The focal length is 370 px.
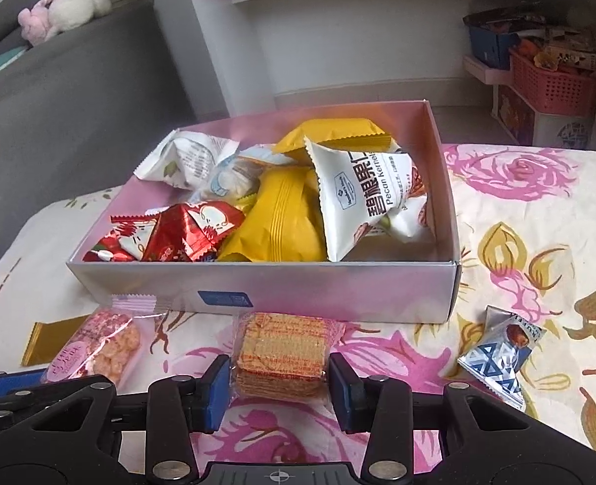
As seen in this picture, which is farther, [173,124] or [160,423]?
[173,124]

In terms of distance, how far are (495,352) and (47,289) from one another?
0.349m

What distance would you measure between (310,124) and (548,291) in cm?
18.5

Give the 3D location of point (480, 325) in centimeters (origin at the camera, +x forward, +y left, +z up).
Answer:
(17.9, -9.9, -4.3)

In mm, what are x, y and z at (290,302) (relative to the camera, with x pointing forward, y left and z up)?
(195, 4, -32)

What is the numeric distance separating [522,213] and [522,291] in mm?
73

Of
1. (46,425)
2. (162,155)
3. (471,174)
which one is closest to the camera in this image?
(46,425)

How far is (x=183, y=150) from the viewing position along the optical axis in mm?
305

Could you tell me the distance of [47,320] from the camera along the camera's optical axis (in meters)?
0.251

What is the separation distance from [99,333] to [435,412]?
0.153 meters

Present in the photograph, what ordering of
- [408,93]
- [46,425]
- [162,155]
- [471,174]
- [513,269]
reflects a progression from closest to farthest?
[46,425] → [513,269] → [471,174] → [162,155] → [408,93]

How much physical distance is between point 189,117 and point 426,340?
1.064 m

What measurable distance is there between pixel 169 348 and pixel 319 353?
119 millimetres

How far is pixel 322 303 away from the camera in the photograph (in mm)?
190

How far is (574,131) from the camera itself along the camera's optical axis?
680 mm

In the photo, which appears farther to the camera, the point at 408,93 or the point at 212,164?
the point at 408,93

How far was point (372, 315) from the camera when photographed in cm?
19.1

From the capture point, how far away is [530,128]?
0.753 meters

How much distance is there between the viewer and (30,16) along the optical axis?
0.551 metres

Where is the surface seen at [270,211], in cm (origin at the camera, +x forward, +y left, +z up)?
(20.8, 1.5, 1.8)

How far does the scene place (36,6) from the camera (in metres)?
0.580

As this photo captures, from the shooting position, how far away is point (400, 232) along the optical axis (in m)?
0.209

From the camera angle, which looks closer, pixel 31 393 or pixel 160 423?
pixel 160 423
